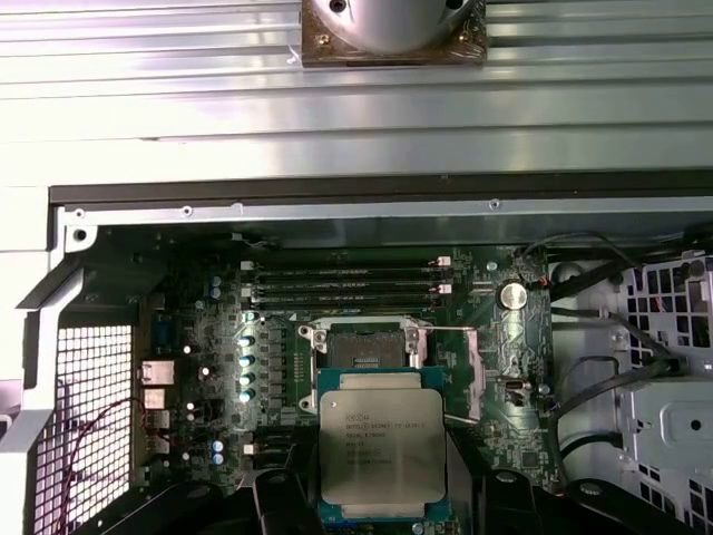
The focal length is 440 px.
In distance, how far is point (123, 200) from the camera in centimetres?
19.8

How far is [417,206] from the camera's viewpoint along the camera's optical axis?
0.197 m

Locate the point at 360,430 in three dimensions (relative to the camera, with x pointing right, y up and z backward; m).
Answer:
(0.001, -0.052, -0.146)

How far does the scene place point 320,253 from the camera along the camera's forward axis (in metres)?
0.345

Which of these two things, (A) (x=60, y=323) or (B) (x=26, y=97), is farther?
(B) (x=26, y=97)

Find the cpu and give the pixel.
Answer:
(383, 445)

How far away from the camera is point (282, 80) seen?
0.378 meters

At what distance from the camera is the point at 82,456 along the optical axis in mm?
250

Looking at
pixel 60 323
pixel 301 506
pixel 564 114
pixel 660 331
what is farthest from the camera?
pixel 564 114

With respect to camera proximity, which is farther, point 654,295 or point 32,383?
point 654,295

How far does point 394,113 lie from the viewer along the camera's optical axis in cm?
37.3

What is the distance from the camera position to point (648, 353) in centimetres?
31.9

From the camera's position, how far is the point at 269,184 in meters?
0.198

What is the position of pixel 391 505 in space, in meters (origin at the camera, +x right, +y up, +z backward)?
(0.012, -0.077, -0.145)

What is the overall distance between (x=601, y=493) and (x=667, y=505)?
0.283 meters

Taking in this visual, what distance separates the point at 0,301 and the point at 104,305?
5.9 centimetres

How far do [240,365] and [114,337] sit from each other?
0.091 metres

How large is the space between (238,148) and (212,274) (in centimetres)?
11.1
